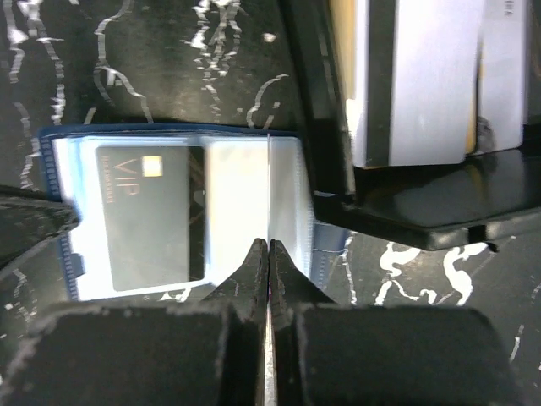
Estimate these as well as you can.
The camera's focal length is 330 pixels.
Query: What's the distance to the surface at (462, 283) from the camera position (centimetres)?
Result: around 21.4 centimetres
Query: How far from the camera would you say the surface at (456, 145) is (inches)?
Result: around 6.4 inches
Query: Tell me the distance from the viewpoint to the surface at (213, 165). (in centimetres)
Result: around 18.0 centimetres
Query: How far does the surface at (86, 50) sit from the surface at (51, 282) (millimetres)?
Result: around 157 millimetres
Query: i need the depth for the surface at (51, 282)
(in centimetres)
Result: around 22.9 centimetres
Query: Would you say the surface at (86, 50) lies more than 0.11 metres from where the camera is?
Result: yep
